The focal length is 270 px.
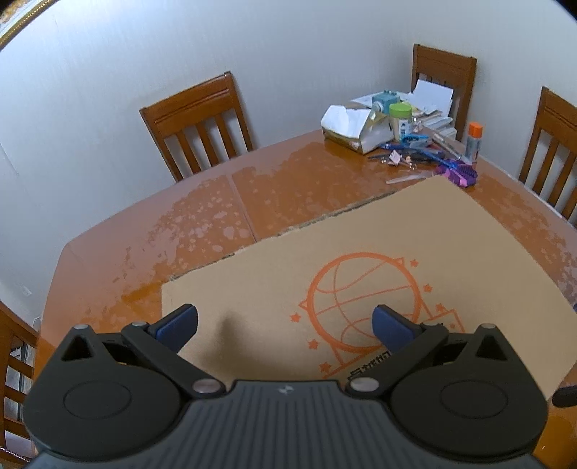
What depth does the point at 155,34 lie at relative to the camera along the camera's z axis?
2.238ft

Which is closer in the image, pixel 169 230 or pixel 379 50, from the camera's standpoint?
pixel 169 230

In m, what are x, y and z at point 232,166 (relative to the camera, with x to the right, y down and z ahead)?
(-0.116, -0.165, 0.558)

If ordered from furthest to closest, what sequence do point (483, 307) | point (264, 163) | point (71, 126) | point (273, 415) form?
point (71, 126)
point (264, 163)
point (483, 307)
point (273, 415)

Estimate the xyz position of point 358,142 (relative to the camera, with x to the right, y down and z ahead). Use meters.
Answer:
(0.139, -0.192, 0.479)

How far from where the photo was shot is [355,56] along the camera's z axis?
3.277ft

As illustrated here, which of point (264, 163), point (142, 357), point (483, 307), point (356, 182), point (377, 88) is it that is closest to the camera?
point (142, 357)

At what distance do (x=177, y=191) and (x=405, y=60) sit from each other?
130.8 centimetres

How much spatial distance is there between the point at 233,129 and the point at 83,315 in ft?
3.011

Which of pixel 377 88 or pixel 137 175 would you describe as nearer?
pixel 137 175

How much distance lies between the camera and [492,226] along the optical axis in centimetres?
17.6

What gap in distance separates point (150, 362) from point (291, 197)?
15.27 inches

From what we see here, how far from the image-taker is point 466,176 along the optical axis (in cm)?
37.6

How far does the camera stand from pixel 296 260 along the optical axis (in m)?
0.194

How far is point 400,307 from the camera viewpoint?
15.2cm

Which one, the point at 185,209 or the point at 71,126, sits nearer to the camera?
the point at 185,209

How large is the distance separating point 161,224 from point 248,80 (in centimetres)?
79.8

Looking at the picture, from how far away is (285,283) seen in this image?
182 mm

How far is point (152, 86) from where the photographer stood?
815mm

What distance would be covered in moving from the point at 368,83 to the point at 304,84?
1.126ft

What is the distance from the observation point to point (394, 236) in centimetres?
19.1

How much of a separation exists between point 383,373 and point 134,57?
1.141 meters

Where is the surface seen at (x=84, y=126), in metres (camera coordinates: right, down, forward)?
(-0.814, -0.468, 0.781)
